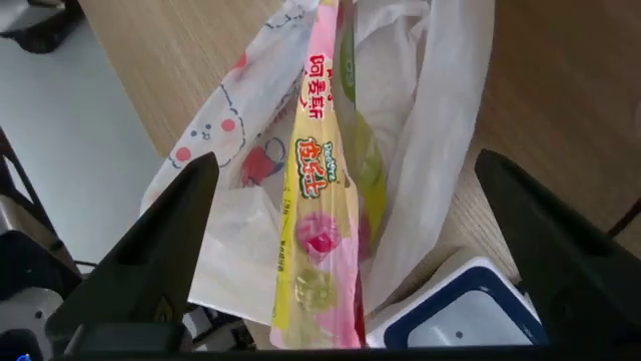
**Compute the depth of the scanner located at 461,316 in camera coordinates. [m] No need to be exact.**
Somewhere near 0.20 m.

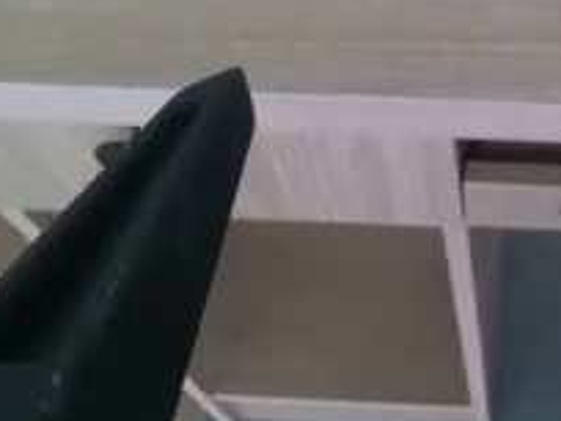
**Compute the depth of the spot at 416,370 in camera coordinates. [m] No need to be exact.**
Somewhere near 0.92 m.

